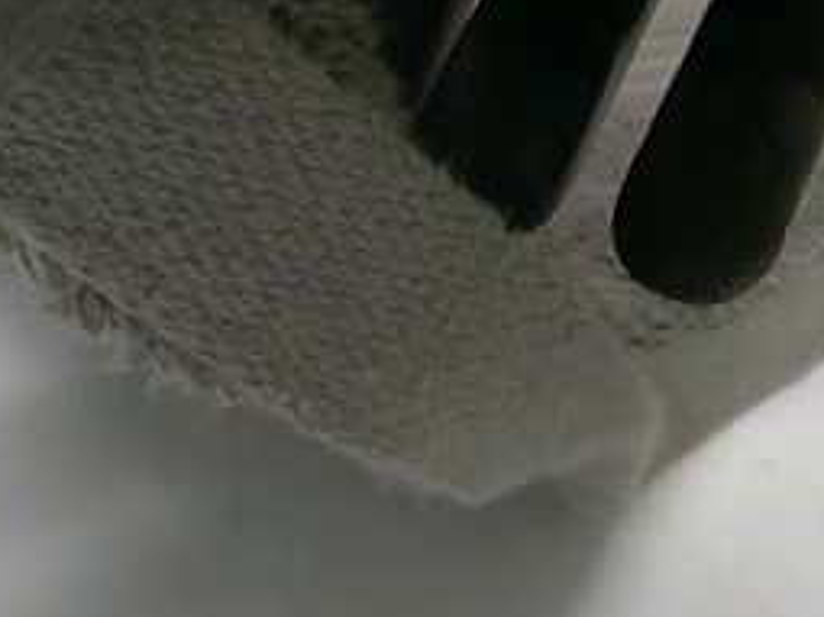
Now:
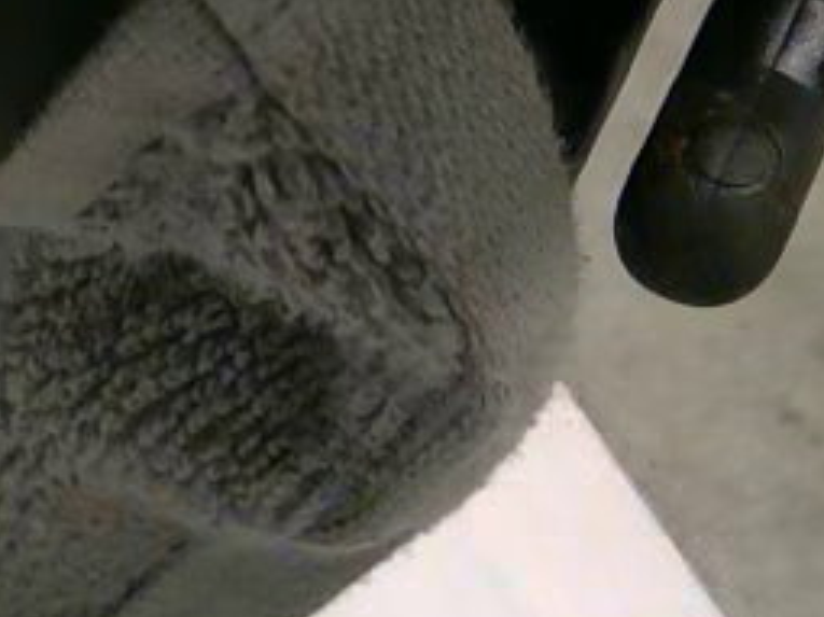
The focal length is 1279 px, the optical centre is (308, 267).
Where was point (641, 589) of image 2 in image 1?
out of view
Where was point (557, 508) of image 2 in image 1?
out of view
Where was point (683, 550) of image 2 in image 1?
out of view
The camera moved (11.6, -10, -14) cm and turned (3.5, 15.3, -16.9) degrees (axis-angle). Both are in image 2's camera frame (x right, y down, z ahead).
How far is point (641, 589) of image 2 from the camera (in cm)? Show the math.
Same point in image 1: out of view, so can't triangulate
Depth ≈ 71.2 cm
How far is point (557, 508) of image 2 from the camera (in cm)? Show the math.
Same point in image 1: out of view, so can't triangulate
Depth ≈ 70.3 cm
